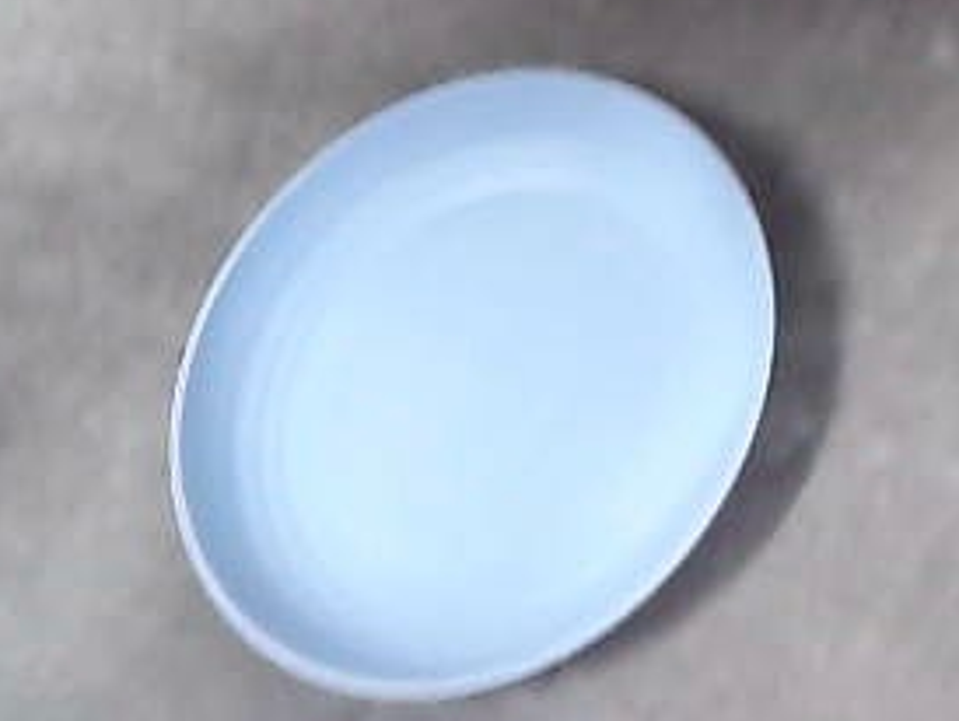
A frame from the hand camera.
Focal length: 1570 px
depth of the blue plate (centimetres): 49.8
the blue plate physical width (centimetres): 20.1
